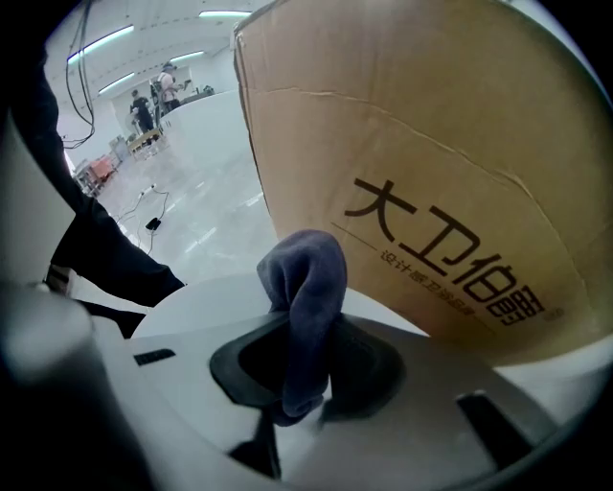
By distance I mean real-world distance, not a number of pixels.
How far off is the spot at (220,235) from the spot at (386,296)? -> 742 mm
How far off is the spot at (288,173) from the spot at (347,153)? -> 116 mm
How far off is the spot at (238,145) from the spot at (211,169)? -> 363 mm
What's the distance from my viewpoint to the spot at (288,173)? -> 234 mm, roughly.
How far off is the spot at (347,153) from whoever took this picture? -> Looks like 151 mm.
The spot at (238,145) is how far from the camera? -> 1146 mm, roughly.
